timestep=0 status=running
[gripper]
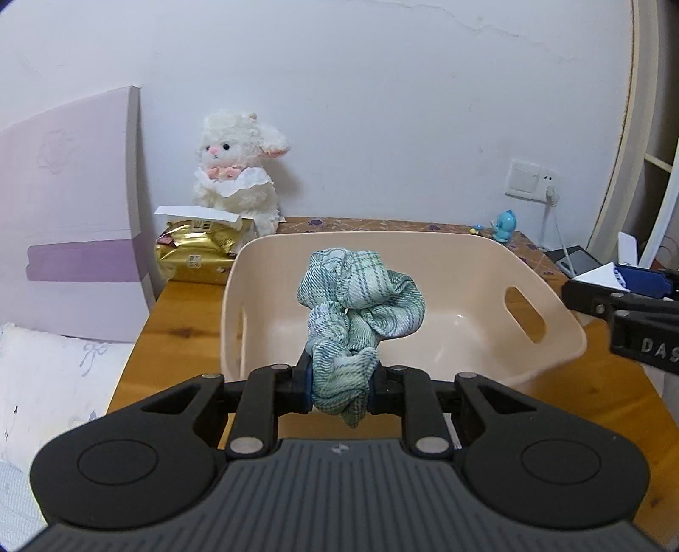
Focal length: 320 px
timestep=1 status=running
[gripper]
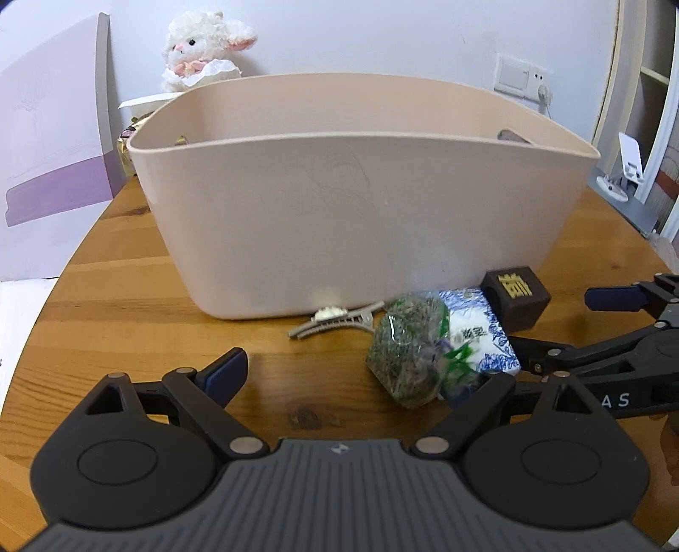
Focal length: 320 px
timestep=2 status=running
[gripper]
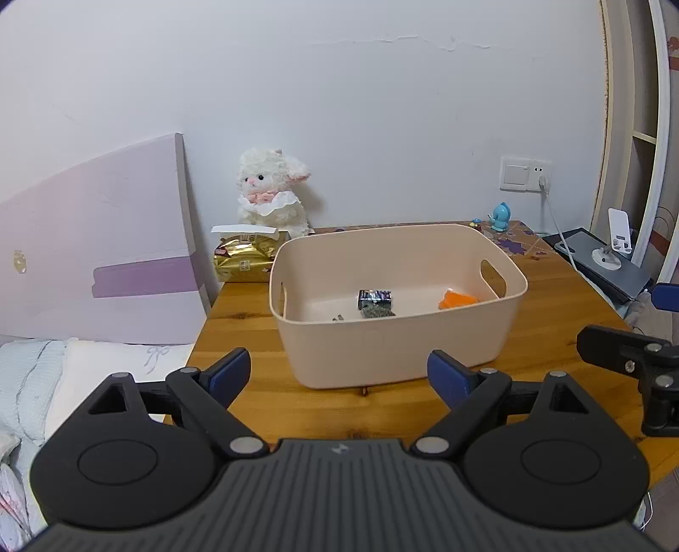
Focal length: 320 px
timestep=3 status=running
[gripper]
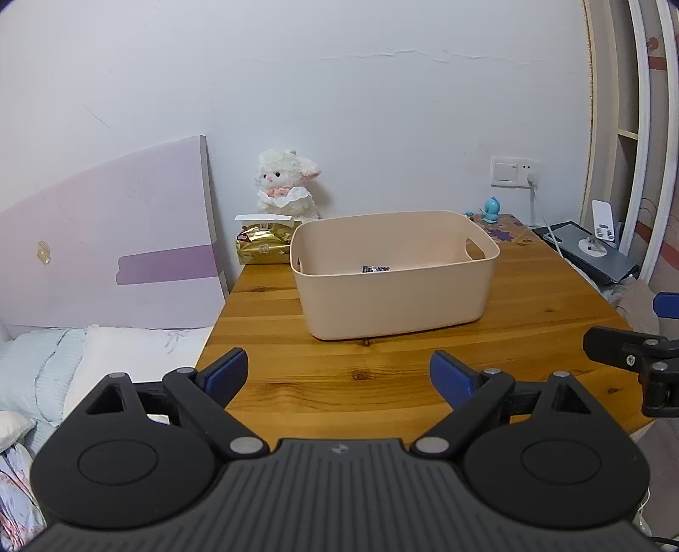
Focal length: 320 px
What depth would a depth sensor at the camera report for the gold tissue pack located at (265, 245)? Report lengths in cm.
~66.0 centimeters

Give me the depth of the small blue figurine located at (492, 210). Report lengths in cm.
~78.0 centimeters

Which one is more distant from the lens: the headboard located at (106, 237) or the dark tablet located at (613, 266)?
the headboard

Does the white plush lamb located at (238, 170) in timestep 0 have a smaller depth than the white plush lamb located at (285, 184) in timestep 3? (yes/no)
yes

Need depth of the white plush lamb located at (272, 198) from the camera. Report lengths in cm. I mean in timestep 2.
~62.0 centimeters

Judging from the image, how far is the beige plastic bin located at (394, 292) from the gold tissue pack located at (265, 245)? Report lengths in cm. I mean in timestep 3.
~36.2 centimeters

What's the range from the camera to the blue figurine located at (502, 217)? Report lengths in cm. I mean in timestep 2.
~69.5 centimeters

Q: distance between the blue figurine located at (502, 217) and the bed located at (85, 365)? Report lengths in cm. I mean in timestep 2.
~124.5 centimeters

